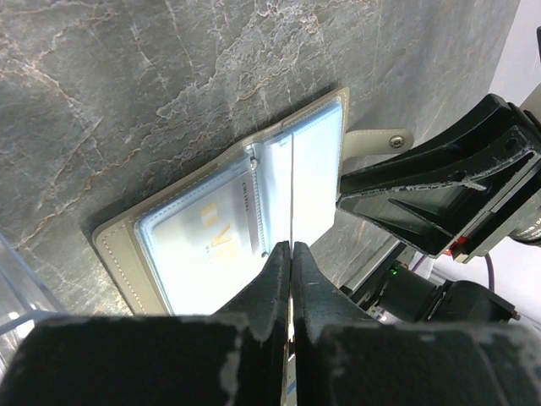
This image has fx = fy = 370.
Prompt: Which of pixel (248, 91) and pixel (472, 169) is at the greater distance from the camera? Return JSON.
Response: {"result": "pixel (472, 169)"}

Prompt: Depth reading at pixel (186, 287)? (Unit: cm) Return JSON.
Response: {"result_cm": 17.6}

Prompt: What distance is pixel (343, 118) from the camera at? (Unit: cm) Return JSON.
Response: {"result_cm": 22.8}

